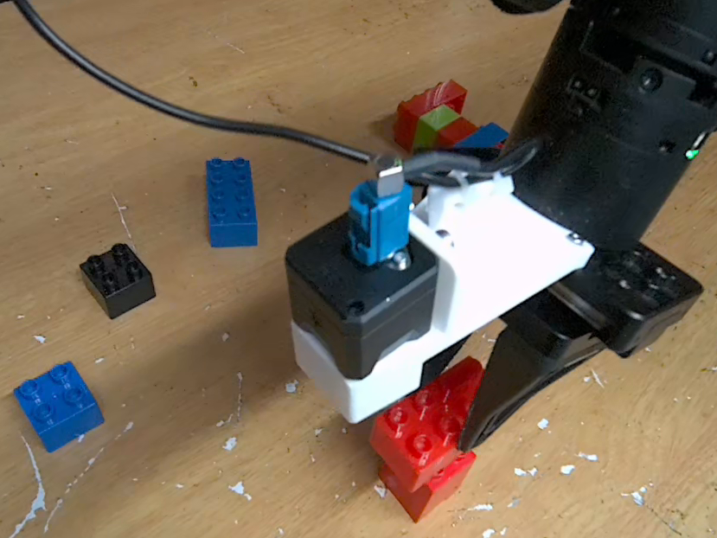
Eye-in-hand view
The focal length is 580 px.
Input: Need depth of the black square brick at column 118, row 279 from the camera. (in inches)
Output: It's about 13.5 inches away.
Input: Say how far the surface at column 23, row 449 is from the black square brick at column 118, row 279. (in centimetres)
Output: That's roughly 10.4 centimetres.
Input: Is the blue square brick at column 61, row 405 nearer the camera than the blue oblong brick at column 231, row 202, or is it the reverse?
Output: The blue square brick, I think.
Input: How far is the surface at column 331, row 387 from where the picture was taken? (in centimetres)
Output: I'd estimate 16.6 centimetres.
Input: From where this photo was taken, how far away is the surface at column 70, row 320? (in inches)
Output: Looks like 13.5 inches.
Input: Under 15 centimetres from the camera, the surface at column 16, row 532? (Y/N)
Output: N
